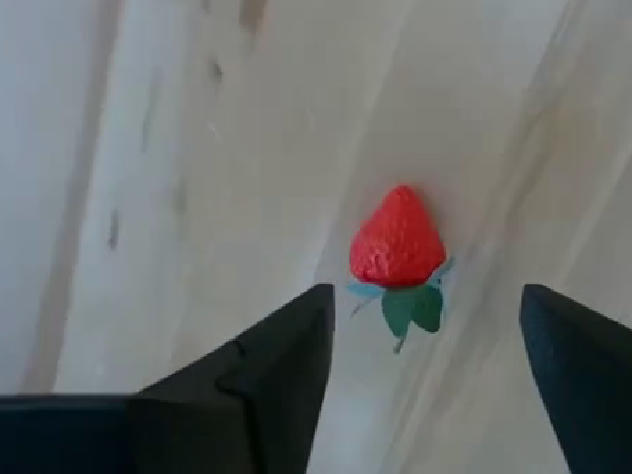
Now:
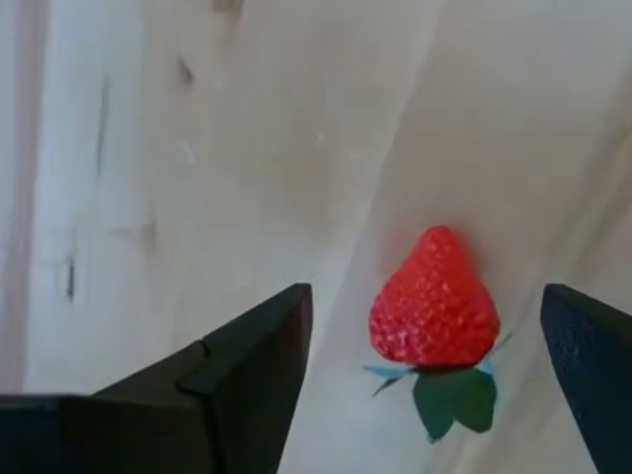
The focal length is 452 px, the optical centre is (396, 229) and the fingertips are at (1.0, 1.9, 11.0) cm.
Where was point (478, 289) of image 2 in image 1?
[430, 229]
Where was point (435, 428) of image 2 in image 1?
[397, 328]
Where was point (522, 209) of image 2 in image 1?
[463, 173]
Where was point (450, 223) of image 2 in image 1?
[410, 183]
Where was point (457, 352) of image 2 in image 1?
[413, 271]
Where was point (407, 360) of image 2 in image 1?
[378, 280]
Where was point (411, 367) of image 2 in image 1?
[380, 284]
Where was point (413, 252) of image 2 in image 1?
[383, 204]
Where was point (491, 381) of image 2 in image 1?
[438, 294]
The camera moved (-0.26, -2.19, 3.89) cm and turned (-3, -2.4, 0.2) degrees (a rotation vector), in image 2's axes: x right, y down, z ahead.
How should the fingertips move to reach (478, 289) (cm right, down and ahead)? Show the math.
Same point in image 1: (430, 229)
Lens distortion: small
With the camera's turn undone = (430, 229) rotated by (3, 2.4, -0.2) degrees = (449, 205)
Disparity in y = 205 − 289 = -84 px
Pixels from centre = 205 − 229 = -24 px
Depth = (focal length × move down − pixels from centre × move ahead) / disparity = (452 × (-2.19) − (-24) × 3.89) / (-84) = (-989.88 − (-93.36)) / (-84) = -896.52 / (-84) = 10.7 cm
Right of the camera = (x − centre x) × depth / focal length = (478 − 396) × 10.7 / 452 = 1.9 cm
Down from the camera = (y − centre y) × depth / focal length = (289 − 229) × 10.7 / 452 = 1.4 cm
From the fingertips = (right, down, depth) − fingertips = (1.9, 1.4, 10.7) − (1.0, 1.9, 11.0) = (0.9, -0.5, -0.3) cm
Between the fingers? yes
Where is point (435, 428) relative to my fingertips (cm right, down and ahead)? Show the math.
Same point in image 1: (397, 328)
Lens distortion: small
With the camera's turn undone = (397, 328) rotated by (3, 2.4, -0.2) degrees = (416, 304)
Disparity in y = 304 − 428 = -124 px
Pixels from centre = 304 − 229 = 75 px
Depth = (focal length × move down − pixels from centre × move ahead) / disparity = (452 × (-2.19) − 75 × 3.89) / (-124) = (-989.88 − 291.75) / (-124) = -1281.63 / (-124) = 10.3 cm
Right of the camera = (x − centre x) × depth / focal length = (435 − 396) × 10.3 / 452 = 0.9 cm
Down from the camera = (y − centre y) × depth / focal length = (428 − 229) × 10.3 / 452 = 4.5 cm
From the fingertips = (right, down, depth) − fingertips = (0.9, 4.5, 10.3) − (1.0, 1.9, 11.0) = (-0.1, 2.6, -0.7) cm
Between the fingers? no
